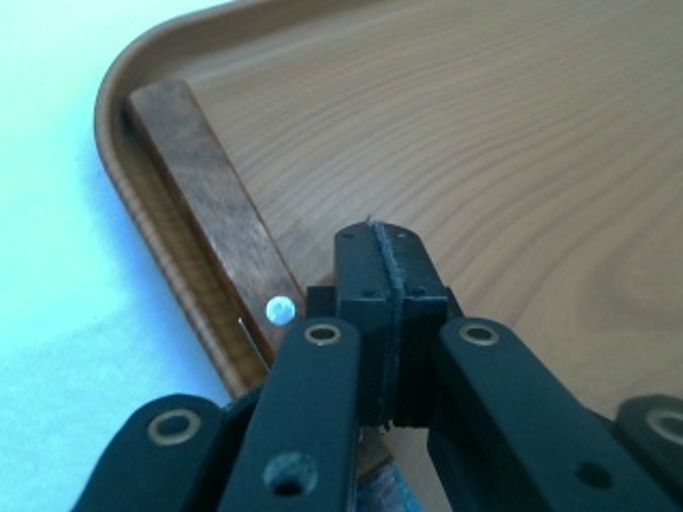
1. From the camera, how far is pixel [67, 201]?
The z-distance from the camera to pixel [67, 201] is 10.7 centimetres.
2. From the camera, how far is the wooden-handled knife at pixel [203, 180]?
The z-distance from the camera to the wooden-handled knife at pixel [203, 180] is 9.9 centimetres.
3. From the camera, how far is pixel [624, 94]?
The z-distance from the camera to pixel [624, 94] is 16.4 centimetres.
